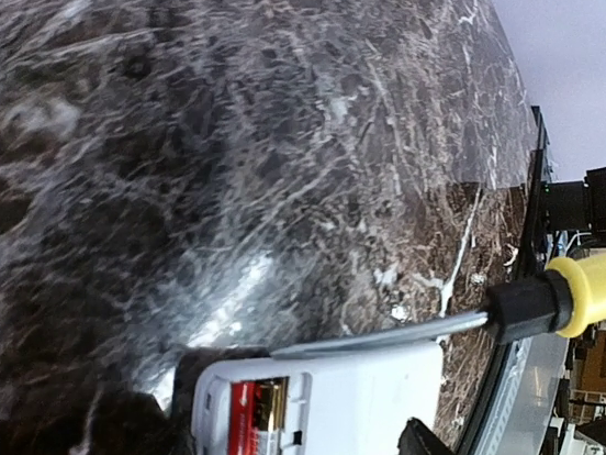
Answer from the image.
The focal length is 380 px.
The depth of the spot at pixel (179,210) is 10.4 cm.
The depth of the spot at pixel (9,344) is 6.8 cm.
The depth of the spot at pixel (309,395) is 10.4 cm.
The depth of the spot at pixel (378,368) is 12.6 cm.
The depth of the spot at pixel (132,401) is 8.9 cm.
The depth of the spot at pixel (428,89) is 21.9 cm.
